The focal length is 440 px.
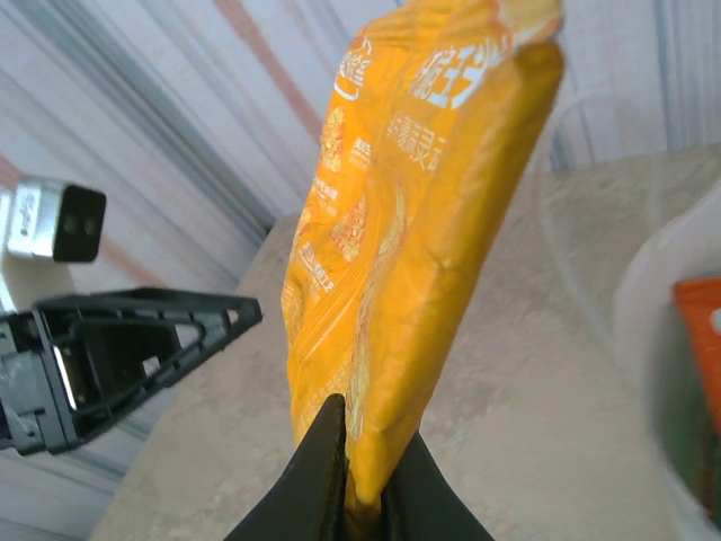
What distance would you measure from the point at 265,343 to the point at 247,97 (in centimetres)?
41.2

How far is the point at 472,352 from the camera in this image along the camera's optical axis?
0.519 meters

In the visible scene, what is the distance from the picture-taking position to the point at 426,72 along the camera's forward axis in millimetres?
89

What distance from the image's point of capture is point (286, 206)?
95.6cm

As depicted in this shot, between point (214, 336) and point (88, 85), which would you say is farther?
point (88, 85)

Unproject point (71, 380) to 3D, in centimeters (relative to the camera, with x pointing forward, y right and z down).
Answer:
(19.4, -12.7, 5.0)

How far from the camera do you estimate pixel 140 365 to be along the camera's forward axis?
23.4 centimetres

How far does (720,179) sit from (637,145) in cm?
10.3

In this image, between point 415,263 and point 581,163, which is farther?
point 581,163

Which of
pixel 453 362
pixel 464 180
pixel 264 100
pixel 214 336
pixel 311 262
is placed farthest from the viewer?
pixel 264 100

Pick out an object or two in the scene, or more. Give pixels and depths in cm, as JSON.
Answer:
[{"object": "orange-red packet", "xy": [701, 338], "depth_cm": 21.9}]

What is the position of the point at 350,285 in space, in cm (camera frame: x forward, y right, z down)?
(11.3, -0.2, 0.5)

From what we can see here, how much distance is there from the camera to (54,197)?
216 millimetres

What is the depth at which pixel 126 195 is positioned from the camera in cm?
79.8

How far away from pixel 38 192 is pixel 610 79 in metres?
0.568

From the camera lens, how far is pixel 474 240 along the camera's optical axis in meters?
0.061

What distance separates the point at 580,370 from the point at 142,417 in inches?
28.85

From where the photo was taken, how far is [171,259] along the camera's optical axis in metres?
0.861
